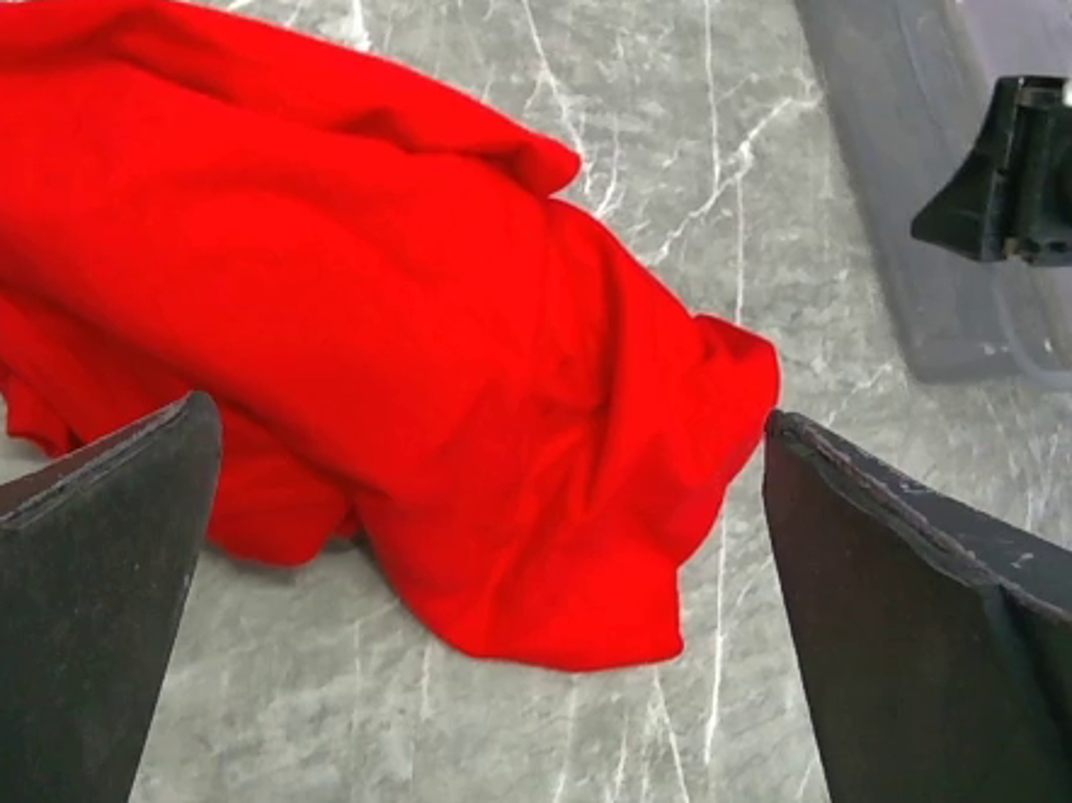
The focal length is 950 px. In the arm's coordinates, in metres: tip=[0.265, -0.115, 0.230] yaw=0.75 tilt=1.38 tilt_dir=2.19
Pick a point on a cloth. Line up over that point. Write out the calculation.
Cloth: pixel (158, 200)
Where the gripper would land: (123, 601)
Offset right in the picture ≈ -0.029 m (as if seen from straight overhead; perspective puts the point's pixel right of the landing spot)
Offset up in the picture ≈ 0.109 m
Picture right, in the arm's axes = (cos(yaw), sin(yaw)) = (cos(0.75), sin(0.75)) = (0.732, 0.682)
Picture up, in the arm's axes = (-sin(yaw), cos(yaw)) = (-0.682, 0.732)
Move = offset right * picture right + offset up * picture up = -0.029 * (0.732, 0.682) + 0.109 * (-0.682, 0.732) = (-0.096, 0.060) m
Target = tip + move = (0.265, -0.115) + (-0.096, 0.060) = (0.169, -0.055) m
Distance to move = sqrt((-0.096)^2 + 0.060^2) = 0.113 m
Lined up before moving (within 0.02 m)? 0.113 >= 0.02, so no
